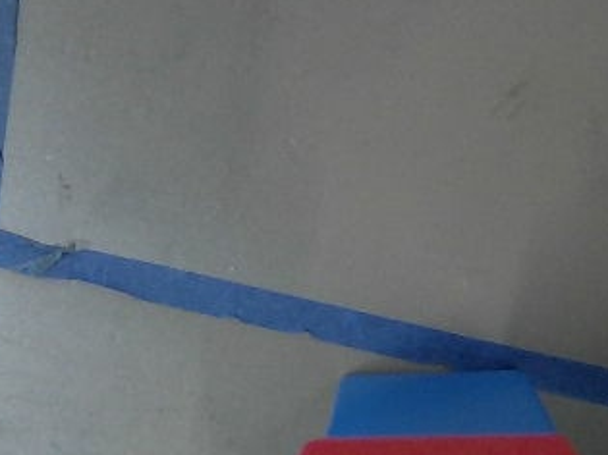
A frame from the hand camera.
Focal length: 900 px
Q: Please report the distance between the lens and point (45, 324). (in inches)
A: 9.2
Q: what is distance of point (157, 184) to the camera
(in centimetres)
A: 22.6
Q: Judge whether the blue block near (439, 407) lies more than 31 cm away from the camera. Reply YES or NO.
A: NO
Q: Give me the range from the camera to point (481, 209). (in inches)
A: 8.6
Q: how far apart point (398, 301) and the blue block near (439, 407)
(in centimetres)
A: 3.6
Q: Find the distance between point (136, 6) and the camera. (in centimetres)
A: 22.1
